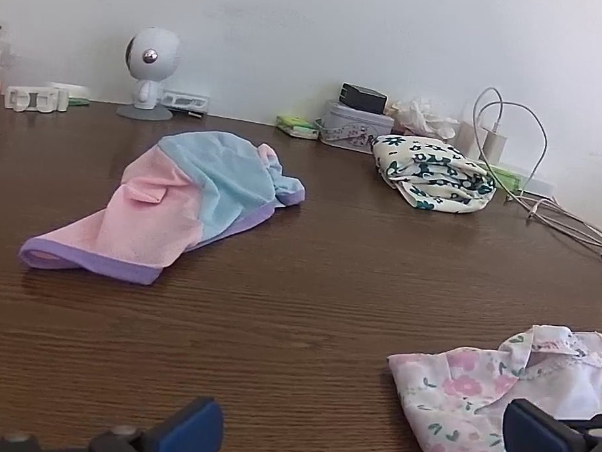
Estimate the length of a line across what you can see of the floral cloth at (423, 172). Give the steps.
Actual size ≈ 15.5 cm
Edge pixels: (377, 166), (494, 182)
Size in the image = √((494 - 377)² + (182 - 166)²) = 118 px
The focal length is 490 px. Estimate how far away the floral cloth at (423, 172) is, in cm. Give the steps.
Distance from the camera = focal length · actual size / size in the image = 490 · 15.5 / 118 = 64.4 cm
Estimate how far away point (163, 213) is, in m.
0.356
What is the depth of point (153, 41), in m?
0.564
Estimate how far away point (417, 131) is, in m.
0.753
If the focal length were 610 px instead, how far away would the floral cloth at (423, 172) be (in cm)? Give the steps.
Distance from the camera = focal length · actual size / size in the image = 610 · 15.5 / 118 = 80.1 cm
